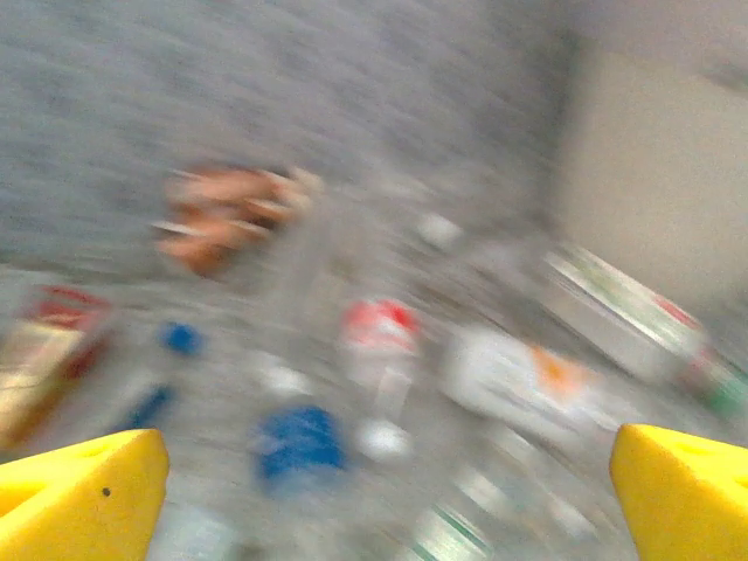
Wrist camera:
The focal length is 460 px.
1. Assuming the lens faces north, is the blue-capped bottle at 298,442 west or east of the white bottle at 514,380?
west
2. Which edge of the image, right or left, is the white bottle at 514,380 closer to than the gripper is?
right
